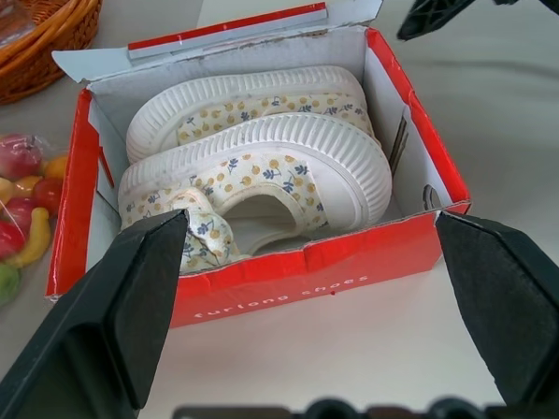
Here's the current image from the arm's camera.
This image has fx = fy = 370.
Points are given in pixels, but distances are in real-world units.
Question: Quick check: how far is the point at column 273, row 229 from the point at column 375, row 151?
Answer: 8.2 centimetres

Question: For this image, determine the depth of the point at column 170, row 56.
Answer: 25.0 centimetres

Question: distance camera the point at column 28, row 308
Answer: 25.3 centimetres

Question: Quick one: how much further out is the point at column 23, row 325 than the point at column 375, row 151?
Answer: 4.5 centimetres

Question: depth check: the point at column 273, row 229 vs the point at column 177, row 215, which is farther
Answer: The point at column 273, row 229

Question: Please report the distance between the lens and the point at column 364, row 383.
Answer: 20.1 centimetres

